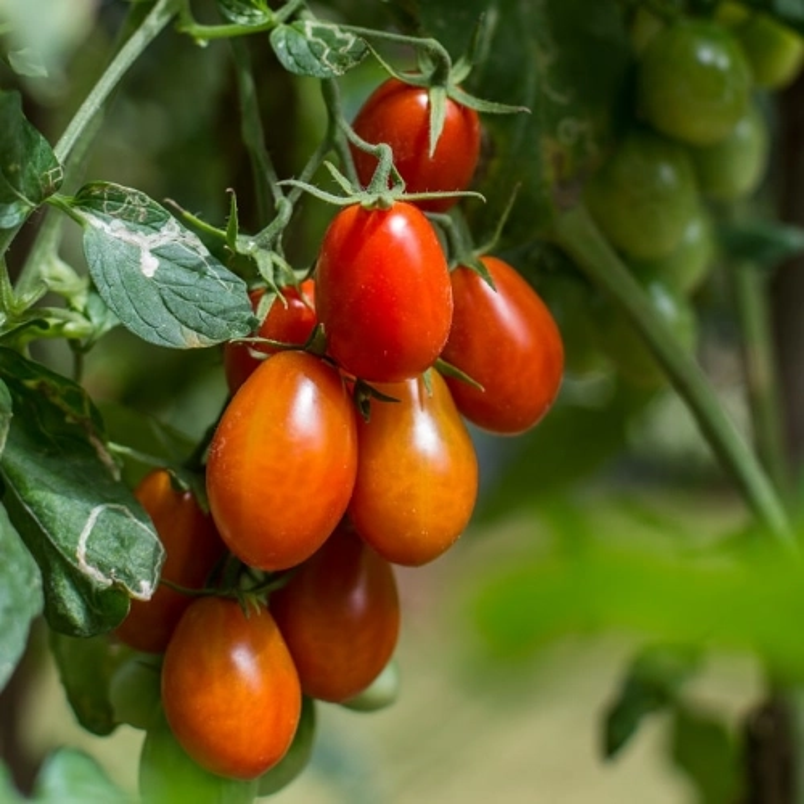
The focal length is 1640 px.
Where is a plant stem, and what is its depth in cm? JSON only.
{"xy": [676, 367], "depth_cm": 55.9}
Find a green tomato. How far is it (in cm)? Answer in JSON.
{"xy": [644, 195], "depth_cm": 54.3}
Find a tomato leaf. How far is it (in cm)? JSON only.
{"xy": [158, 270], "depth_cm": 37.8}
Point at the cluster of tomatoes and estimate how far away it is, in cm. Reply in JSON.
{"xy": [340, 455], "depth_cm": 37.4}
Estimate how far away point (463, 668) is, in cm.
20.3
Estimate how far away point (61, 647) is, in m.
0.474
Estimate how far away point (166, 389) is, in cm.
76.2
